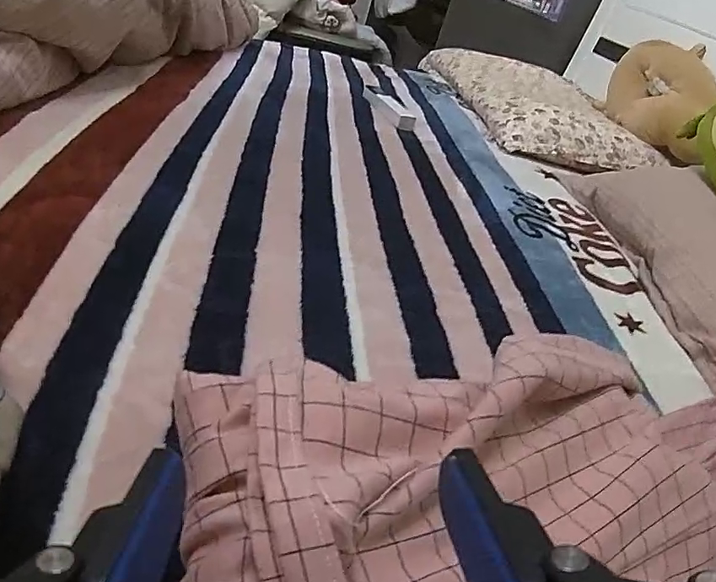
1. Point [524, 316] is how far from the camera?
~17 in
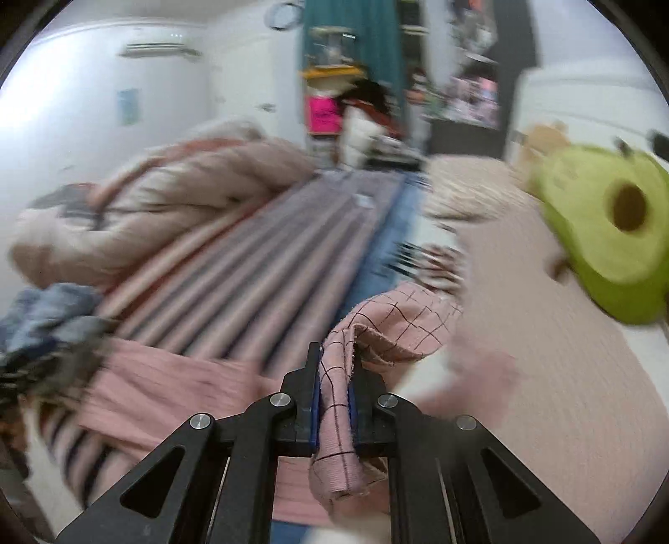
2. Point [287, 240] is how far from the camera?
~24 in
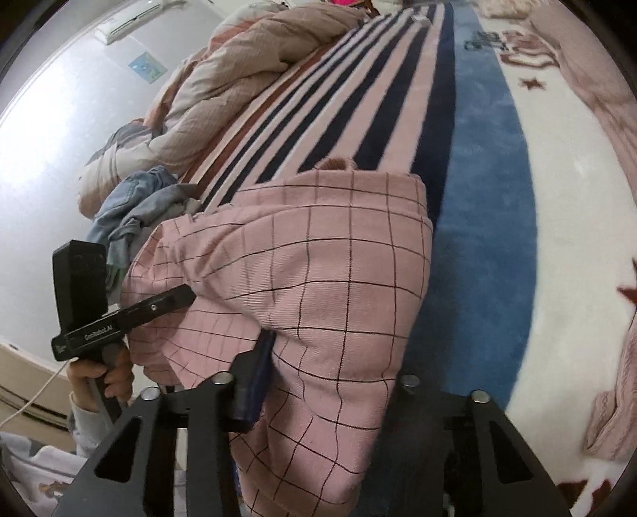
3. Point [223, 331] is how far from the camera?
~6 in
